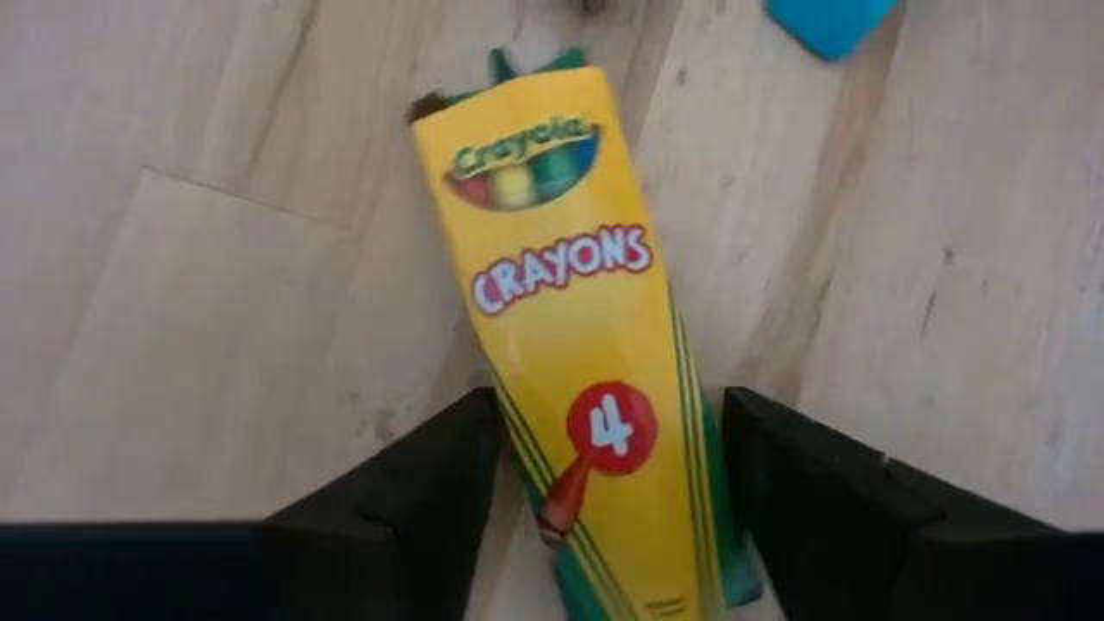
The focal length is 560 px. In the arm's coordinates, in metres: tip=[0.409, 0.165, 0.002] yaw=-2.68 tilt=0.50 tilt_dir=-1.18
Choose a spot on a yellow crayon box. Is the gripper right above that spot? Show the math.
Yellow crayon box: at (578, 328)
Going straight down, the gripper lands at: (610, 405)
Offset right in the picture ~ -0.007 m
Offset up in the picture ~ 0.013 m
Picture right, in the arm's axes = (cos(yaw), sin(yaw)) = (cos(-2.68), sin(-2.68)) = (-0.895, -0.445)
Picture up, in the arm's axes = (-sin(yaw), cos(yaw)) = (0.445, -0.895)
Move = offset right * picture right + offset up * picture up = -0.007 * (-0.895, -0.445) + 0.013 * (0.445, -0.895) = (0.012, -0.009) m
Goal = tip + move = (0.409, 0.165) + (0.012, -0.009) = (0.421, 0.156) m
Distance to move = sqrt(0.012**2 + (-0.009)**2) = 0.015 m
Lined up (within 0.02 m)? 0.015 < 0.02, so yes
